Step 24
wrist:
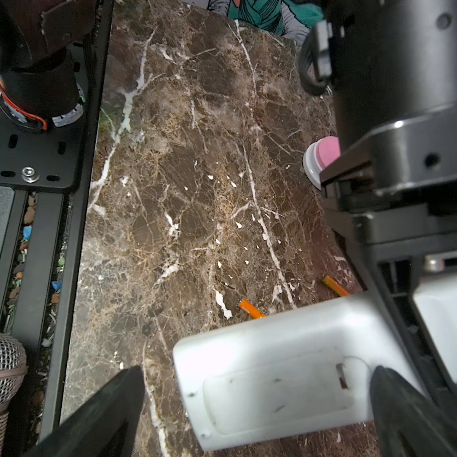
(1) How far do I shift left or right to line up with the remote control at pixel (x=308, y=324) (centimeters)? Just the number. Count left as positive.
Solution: -2.3
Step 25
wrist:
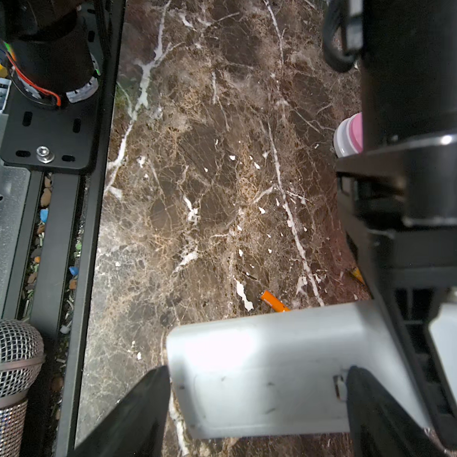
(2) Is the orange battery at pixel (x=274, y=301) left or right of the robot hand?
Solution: right
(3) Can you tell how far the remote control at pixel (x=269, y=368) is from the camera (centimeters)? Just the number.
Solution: 10.1
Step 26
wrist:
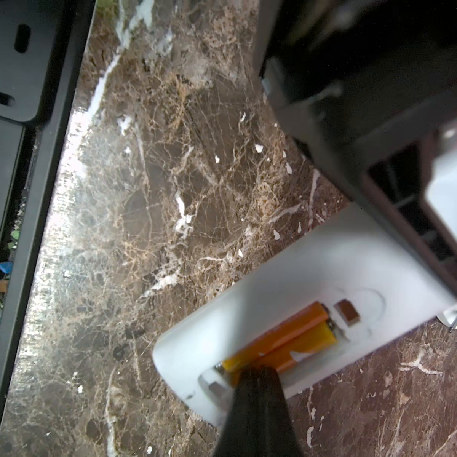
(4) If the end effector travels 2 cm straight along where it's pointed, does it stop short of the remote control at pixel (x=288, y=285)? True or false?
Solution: false
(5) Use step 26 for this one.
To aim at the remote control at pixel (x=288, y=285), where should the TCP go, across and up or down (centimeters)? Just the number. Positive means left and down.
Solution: [-1.2, -3.7]
